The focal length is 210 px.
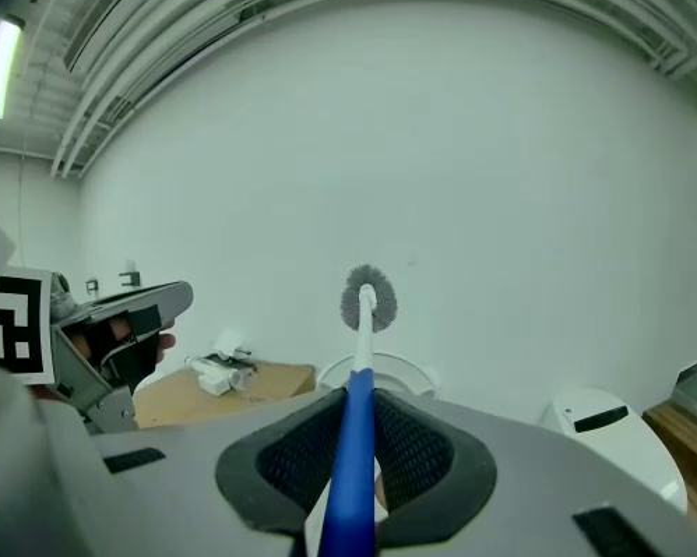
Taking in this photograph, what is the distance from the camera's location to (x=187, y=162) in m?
0.87

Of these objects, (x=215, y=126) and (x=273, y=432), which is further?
(x=215, y=126)

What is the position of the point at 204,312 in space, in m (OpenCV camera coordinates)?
(-0.668, 0.148, 0.871)

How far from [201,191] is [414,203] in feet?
3.06

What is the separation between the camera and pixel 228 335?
0.83 meters

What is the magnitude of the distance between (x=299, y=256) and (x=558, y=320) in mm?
949

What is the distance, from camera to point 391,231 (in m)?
0.66

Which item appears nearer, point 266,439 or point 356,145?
point 266,439

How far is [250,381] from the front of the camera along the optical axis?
660mm

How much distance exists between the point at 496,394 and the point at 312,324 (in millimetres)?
732

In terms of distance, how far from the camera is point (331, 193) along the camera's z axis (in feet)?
2.31

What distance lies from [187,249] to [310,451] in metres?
1.12

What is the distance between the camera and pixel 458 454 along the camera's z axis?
0.05 m

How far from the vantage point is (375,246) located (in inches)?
26.64

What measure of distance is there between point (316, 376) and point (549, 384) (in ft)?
2.98

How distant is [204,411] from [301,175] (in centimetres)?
83.2

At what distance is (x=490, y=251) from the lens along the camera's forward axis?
57.9 cm

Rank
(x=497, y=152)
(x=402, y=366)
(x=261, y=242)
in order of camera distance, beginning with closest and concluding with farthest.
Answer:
(x=402, y=366)
(x=497, y=152)
(x=261, y=242)

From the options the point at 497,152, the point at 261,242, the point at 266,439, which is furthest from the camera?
the point at 261,242

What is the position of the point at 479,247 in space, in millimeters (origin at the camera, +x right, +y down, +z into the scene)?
(413, -101, 588)

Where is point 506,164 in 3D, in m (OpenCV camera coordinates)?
(0.517, -0.392, 0.544)

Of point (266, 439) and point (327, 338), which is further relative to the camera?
point (327, 338)

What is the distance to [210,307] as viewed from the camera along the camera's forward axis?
2.822ft
